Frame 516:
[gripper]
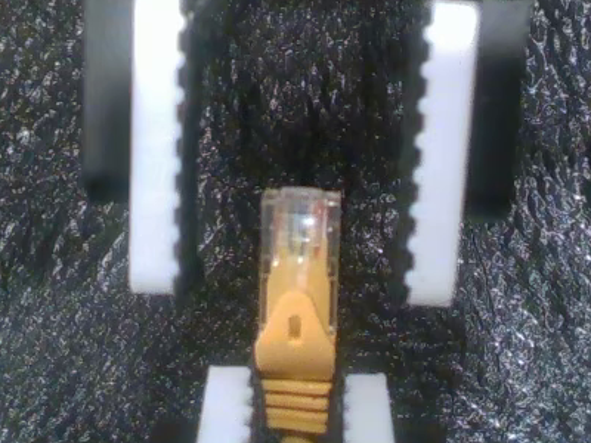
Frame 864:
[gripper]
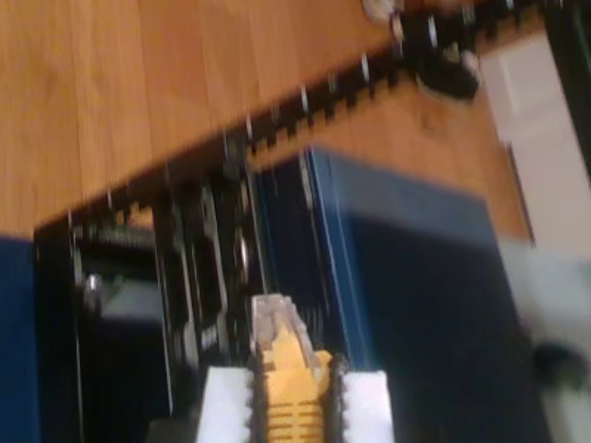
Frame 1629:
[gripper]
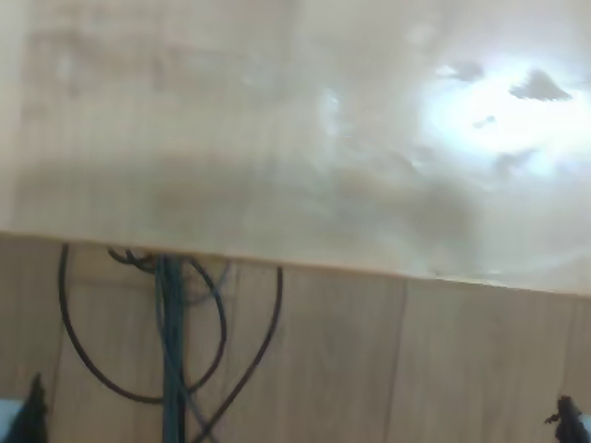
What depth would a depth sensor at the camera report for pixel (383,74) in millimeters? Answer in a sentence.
From the look of it, pixel (383,74) is 300 millimetres from the camera.
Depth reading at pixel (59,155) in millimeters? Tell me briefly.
Looking through the camera, pixel (59,155) is about 304 millimetres away.
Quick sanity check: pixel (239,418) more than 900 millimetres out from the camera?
yes
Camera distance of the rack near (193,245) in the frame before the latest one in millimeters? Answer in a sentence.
The depth of the rack near (193,245) in the frame before the latest one is 548 millimetres.
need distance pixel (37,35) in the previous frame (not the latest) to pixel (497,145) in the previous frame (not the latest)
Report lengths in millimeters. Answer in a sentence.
The segment joining pixel (37,35) in the previous frame (not the latest) and pixel (497,145) in the previous frame (not the latest) has a length of 1946 millimetres.
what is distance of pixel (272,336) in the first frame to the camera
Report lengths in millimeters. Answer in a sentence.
Pixel (272,336) in the first frame is at a depth of 127 millimetres.
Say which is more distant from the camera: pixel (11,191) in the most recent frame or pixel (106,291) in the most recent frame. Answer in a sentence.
Given pixel (11,191) in the most recent frame and pixel (106,291) in the most recent frame, the farther one from the lens is pixel (106,291) in the most recent frame.
